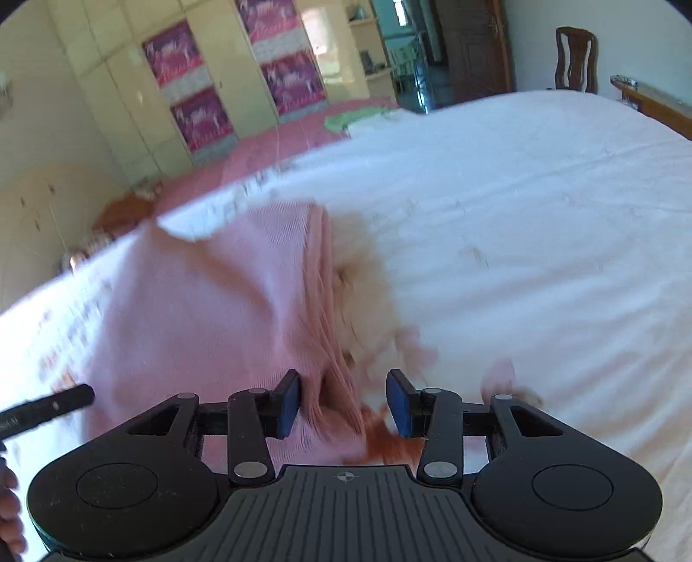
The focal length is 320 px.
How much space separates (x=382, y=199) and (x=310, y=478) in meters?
0.321

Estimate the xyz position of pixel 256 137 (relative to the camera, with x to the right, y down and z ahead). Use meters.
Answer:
(-0.545, -0.978, 1.734)

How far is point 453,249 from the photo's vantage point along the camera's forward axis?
0.259 m

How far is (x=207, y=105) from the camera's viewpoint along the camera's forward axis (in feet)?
6.411

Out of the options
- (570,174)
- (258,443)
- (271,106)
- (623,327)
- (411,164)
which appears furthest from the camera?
(271,106)

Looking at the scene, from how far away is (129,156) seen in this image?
6.556 ft

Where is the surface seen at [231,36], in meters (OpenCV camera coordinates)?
(-0.828, -1.882, 1.641)

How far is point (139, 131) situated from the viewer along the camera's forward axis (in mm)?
1900

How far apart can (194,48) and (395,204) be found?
8.002 ft

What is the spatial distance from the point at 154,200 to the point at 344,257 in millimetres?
1892

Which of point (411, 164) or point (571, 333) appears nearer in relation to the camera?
point (571, 333)

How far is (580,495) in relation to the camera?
4.1 centimetres

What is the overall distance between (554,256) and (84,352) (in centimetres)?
54.7

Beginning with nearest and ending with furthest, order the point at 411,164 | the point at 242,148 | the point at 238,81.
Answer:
the point at 411,164 < the point at 242,148 < the point at 238,81

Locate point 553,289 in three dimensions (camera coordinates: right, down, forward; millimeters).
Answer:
(152, -6, 202)

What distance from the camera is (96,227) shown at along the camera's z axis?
1400mm

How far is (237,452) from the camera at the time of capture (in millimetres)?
62

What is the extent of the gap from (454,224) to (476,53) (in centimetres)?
305.1

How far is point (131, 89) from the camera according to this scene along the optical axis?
1.646 m

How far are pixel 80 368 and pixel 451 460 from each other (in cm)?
44.7

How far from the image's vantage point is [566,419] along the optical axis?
0.476ft

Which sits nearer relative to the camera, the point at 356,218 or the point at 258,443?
the point at 258,443
